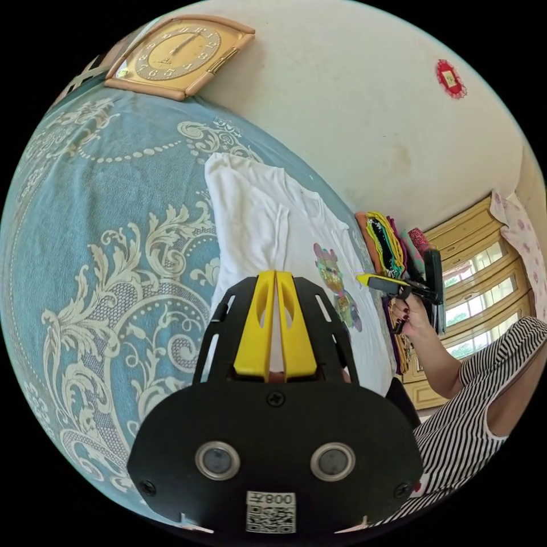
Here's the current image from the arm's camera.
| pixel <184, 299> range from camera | 19.2 centimetres. |
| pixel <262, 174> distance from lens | 43.1 centimetres. |
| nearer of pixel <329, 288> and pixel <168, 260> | Pixel <168, 260>. |
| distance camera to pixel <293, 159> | 69.1 centimetres. |
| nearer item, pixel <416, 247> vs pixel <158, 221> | Pixel <158, 221>. |
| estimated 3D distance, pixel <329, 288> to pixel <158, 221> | 43.9 centimetres. |
